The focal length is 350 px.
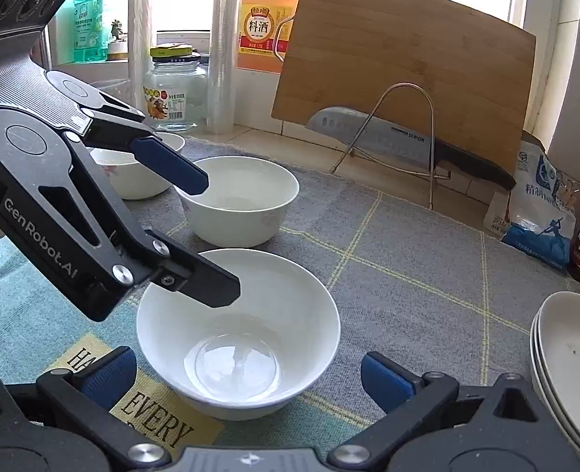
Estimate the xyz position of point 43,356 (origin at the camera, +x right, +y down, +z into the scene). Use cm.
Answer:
(-16.9, 8.1, 18.7)

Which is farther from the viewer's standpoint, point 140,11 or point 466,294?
point 140,11

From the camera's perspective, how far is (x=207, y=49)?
682 mm

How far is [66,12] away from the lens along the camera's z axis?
642 mm

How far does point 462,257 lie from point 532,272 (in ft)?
0.38

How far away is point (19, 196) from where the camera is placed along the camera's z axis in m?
0.08

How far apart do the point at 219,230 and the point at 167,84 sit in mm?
370

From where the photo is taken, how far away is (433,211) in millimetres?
447

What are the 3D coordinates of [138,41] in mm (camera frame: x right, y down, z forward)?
(-262, -365, 526)

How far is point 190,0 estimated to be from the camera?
0.68 metres

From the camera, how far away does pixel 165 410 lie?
17.9 cm

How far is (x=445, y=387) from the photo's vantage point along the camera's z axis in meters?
0.08

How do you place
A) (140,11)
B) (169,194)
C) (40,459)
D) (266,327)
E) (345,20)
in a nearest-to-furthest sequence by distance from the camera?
(40,459), (266,327), (169,194), (345,20), (140,11)

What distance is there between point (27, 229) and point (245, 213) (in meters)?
0.19

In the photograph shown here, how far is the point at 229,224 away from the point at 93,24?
0.77m

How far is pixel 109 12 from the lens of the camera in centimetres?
65.7

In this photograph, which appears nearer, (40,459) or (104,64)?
(40,459)

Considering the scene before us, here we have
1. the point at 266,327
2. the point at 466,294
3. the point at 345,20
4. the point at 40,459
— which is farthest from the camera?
the point at 345,20

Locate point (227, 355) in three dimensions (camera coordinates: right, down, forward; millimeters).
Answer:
(-36, 70, 195)

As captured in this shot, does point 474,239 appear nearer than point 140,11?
Yes

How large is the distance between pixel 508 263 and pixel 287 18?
488mm

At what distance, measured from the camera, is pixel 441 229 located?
1.337ft

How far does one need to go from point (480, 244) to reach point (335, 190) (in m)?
0.20
